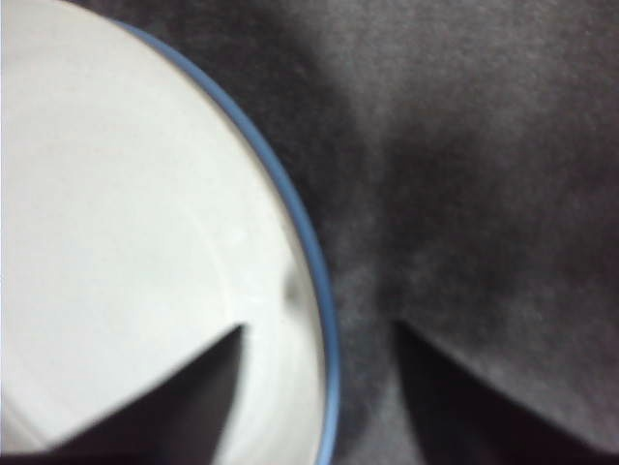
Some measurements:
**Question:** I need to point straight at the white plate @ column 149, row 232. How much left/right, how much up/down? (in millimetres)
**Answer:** 59 millimeters to the left and 17 millimeters up

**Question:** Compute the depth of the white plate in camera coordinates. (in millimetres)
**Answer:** roughly 151 millimeters

